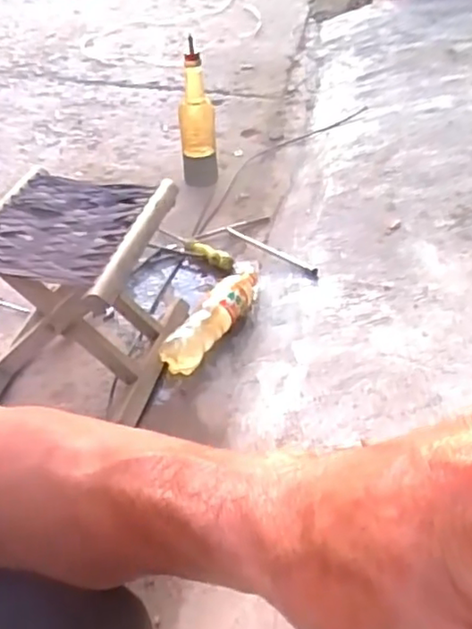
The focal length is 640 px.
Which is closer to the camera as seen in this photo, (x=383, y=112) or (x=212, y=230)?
(x=212, y=230)

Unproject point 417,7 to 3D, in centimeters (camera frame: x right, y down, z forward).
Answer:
(59.2, -100.3, 211.9)

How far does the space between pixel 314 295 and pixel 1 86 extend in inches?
60.40

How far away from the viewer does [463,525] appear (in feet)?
0.49

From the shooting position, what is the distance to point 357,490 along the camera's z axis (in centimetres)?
17.4

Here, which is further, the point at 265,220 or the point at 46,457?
the point at 265,220

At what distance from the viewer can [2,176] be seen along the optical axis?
1542 mm

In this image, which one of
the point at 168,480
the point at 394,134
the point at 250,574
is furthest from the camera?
the point at 394,134

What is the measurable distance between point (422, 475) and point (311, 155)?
4.525ft

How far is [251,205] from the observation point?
1.36 m

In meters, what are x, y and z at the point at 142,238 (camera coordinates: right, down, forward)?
(-0.121, -0.099, 0.820)

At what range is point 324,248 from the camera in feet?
3.76

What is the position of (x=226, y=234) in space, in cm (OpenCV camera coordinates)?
(-1.9, -15.9, 126.5)

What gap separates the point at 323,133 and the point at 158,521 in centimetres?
141.6

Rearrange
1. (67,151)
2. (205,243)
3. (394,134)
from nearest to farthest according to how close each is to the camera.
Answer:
1. (205,243)
2. (394,134)
3. (67,151)

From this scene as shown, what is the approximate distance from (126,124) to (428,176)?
88.2 cm

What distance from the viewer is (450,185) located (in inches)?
46.59

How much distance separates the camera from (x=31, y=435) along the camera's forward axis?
30.2 centimetres

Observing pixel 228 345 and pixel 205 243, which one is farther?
pixel 205 243

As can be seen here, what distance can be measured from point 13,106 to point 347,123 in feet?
3.31

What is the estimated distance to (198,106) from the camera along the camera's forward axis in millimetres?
1330

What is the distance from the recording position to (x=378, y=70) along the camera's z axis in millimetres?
1782

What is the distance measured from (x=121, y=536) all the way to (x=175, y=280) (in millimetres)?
933
